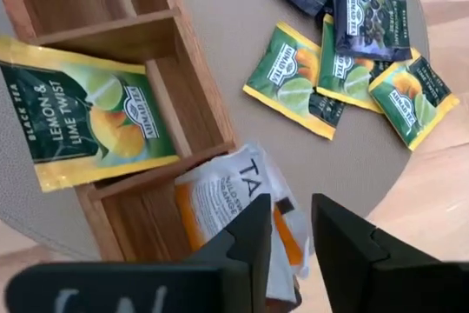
Measured from the fingertips, the brown wood tray at pixel <152, 52> is 12.8 centimetres away.
